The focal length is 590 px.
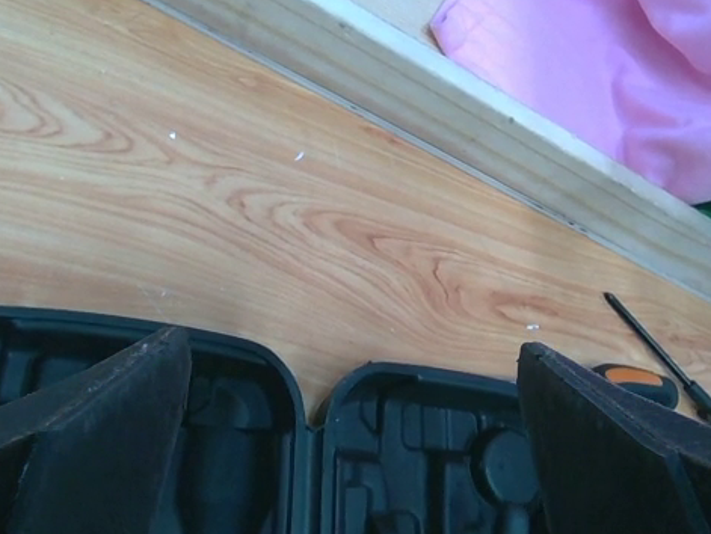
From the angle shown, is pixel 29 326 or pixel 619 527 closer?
pixel 619 527

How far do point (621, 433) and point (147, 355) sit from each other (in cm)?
9.2

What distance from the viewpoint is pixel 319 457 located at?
22.1cm

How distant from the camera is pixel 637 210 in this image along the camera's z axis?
361 millimetres

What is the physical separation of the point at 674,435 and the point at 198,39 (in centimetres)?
28.8

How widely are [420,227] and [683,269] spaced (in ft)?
0.679

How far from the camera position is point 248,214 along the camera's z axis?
28.1 centimetres

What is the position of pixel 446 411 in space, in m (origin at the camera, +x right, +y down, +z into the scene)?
(0.044, 0.070, 0.285)

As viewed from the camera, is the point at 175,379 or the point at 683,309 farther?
the point at 683,309

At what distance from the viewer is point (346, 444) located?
256 millimetres

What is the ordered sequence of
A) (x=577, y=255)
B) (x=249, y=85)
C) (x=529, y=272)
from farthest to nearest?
(x=577, y=255) > (x=529, y=272) > (x=249, y=85)

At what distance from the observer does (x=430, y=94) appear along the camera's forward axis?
1.023ft

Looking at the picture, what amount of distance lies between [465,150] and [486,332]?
106 mm

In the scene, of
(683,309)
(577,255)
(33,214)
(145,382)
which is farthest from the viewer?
(683,309)

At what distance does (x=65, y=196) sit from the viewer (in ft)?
0.800

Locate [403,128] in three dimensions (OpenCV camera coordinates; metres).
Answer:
(0.028, -0.079, 0.339)

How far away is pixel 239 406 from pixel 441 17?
0.934ft

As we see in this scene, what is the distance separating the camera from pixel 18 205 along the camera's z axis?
234mm

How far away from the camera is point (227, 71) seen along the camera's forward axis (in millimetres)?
304

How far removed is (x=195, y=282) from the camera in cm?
25.7

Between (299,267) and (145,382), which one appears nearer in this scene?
(145,382)

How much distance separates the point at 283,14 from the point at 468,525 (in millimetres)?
254

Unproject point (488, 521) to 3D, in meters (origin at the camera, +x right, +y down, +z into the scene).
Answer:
(0.061, 0.118, 0.269)
